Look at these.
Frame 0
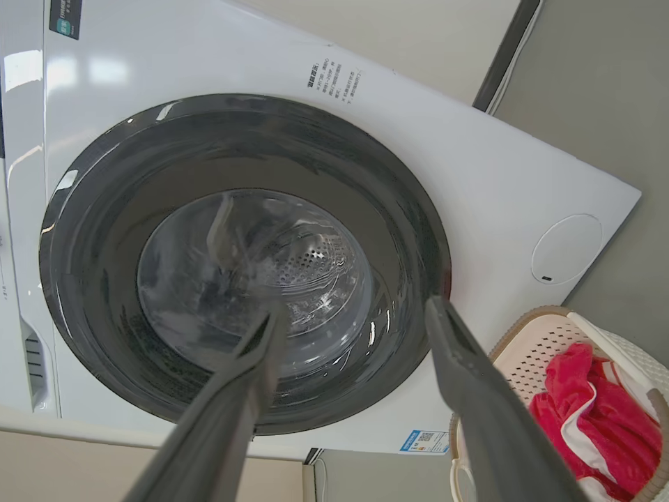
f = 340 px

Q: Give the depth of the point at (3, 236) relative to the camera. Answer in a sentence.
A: In camera coordinates, the point at (3, 236) has a depth of 38.4 cm.
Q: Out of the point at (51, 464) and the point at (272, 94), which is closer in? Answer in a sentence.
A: When the point at (51, 464) and the point at (272, 94) are compared by distance to the camera, the closer is the point at (272, 94).
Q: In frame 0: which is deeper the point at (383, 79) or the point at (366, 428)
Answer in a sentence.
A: For the point at (383, 79) versus the point at (366, 428), the deeper object is the point at (366, 428).
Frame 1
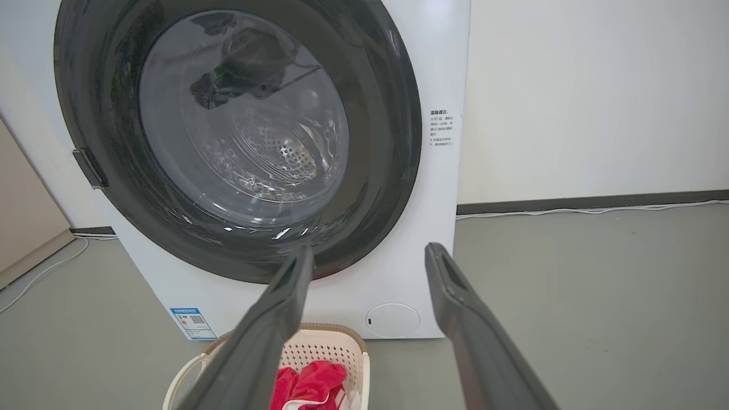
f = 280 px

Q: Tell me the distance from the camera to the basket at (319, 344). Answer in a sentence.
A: Seen from the camera, the basket at (319, 344) lies at a depth of 49.0 cm.
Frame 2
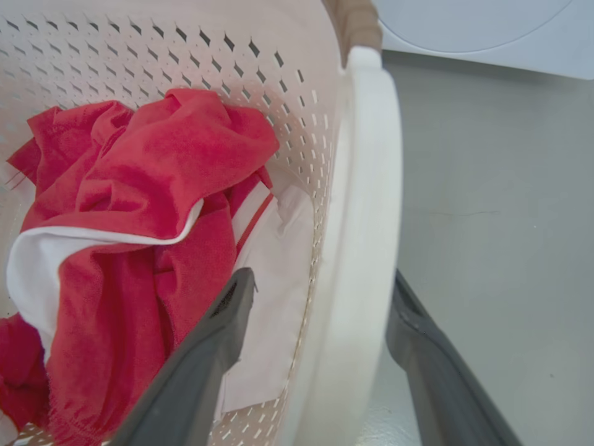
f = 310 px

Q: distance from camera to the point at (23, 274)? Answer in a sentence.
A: The point at (23, 274) appears at a camera distance of 11.8 cm.
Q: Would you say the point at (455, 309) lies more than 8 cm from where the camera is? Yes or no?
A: yes
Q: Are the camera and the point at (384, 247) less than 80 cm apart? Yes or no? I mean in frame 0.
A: yes
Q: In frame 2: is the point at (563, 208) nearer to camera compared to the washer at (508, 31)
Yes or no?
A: no
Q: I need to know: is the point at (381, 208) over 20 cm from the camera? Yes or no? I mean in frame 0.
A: yes
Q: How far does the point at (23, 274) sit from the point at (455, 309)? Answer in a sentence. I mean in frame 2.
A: The 3D distance between the point at (455, 309) and the point at (23, 274) comes to 22.5 cm.
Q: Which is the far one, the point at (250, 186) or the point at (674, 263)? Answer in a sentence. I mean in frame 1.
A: Of the pair the point at (250, 186) and the point at (674, 263), the one farther out is the point at (674, 263).
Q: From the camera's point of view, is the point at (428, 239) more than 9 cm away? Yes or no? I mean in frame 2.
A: yes
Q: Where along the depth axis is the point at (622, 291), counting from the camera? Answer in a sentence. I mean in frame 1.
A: The estimated depth of the point at (622, 291) from the camera is 62.7 cm.
